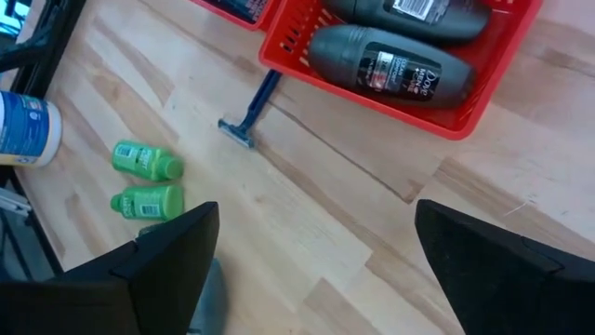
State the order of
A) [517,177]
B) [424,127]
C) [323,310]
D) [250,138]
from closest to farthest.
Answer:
[424,127], [517,177], [323,310], [250,138]

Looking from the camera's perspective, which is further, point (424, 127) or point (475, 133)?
point (475, 133)

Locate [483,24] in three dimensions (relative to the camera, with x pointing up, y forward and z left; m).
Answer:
(0.090, 0.191, -0.120)

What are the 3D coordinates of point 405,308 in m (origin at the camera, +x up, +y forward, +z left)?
(-0.100, 0.212, -0.077)

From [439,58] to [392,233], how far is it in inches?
4.82

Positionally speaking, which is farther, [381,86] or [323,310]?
[323,310]

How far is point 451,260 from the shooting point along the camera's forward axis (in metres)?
0.088

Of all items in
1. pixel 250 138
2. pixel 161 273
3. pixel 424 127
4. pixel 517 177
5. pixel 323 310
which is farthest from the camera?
pixel 250 138

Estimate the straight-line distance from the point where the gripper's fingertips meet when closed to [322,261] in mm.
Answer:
148

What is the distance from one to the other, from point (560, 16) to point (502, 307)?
208mm

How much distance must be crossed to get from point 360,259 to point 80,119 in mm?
449

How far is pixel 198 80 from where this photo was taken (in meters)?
0.333

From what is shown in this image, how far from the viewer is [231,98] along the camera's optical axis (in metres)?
0.308

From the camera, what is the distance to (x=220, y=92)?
0.315 metres

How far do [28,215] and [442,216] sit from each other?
0.633m

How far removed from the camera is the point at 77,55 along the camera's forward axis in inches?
18.45

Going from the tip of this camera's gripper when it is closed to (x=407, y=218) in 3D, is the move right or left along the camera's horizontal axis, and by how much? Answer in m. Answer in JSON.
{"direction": "right", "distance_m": 0.070}

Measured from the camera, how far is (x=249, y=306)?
0.273 m

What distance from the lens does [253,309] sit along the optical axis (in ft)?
0.889

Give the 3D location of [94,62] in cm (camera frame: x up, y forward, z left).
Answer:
(15.3, 44.2, 29.7)

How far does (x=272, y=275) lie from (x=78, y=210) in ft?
1.079

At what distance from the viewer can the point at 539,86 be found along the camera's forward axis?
0.188 metres

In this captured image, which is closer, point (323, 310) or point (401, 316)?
point (401, 316)

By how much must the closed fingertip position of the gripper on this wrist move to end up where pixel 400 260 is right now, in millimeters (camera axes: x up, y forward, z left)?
(-48, 107, -64)

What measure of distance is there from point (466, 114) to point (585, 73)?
7.8 cm

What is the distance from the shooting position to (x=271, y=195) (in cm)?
27.4

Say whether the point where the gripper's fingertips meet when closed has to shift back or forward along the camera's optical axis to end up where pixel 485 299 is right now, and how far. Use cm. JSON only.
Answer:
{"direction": "back", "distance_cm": 3.4}
